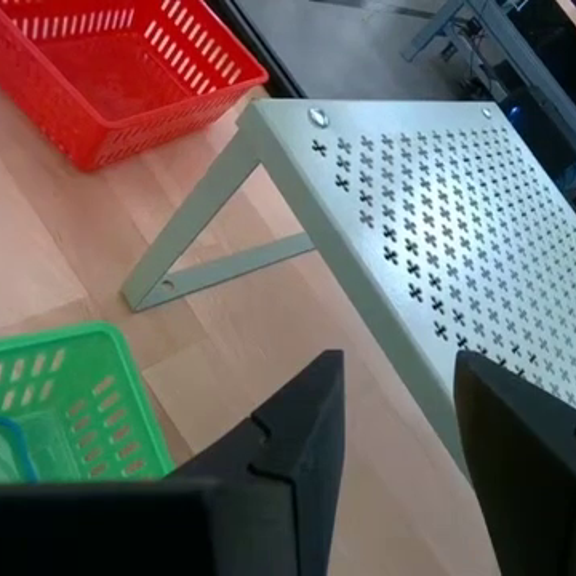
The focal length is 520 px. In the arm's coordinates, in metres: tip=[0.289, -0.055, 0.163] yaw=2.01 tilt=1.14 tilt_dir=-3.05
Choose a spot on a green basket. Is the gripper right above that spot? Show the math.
Green basket: pixel (52, 378)
Where the gripper would land: (128, 539)
Offset right in the picture ≈ -0.054 m
Offset up in the picture ≈ 0.049 m
Picture right, in the arm's axes = (cos(yaw), sin(yaw)) = (cos(2.01), sin(2.01)) = (-0.425, 0.905)
Picture up, in the arm's axes = (-sin(yaw), cos(yaw)) = (-0.905, -0.425)
Move = offset right × picture right + offset up × picture up = -0.054 × (-0.425, 0.905) + 0.049 × (-0.905, -0.425) = (-0.021, -0.070) m
Target = tip + move = (0.289, -0.055) + (-0.021, -0.070) = (0.268, -0.125) m
Length of the move = √((-0.021)² + (-0.070)²) = 0.073 m
Lined up (within 0.02 m)? 0.073 ≥ 0.02, so no
